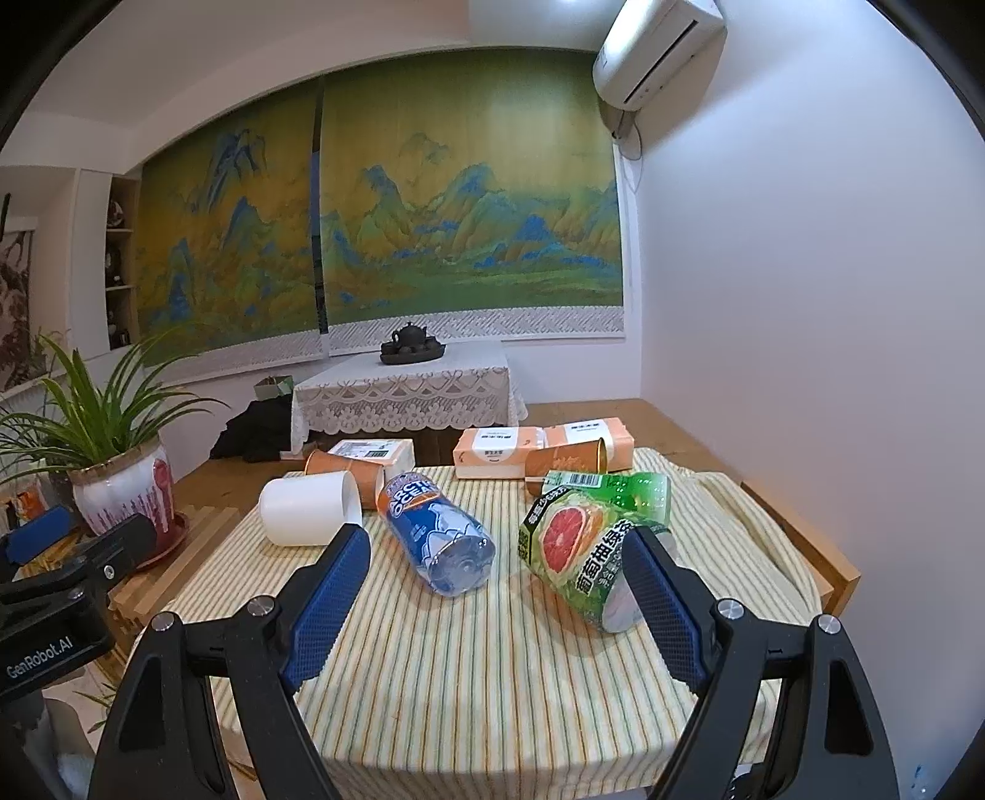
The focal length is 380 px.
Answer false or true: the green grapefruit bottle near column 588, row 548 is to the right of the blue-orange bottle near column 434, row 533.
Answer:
true
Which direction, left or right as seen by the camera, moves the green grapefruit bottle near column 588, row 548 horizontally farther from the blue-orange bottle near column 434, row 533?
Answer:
right
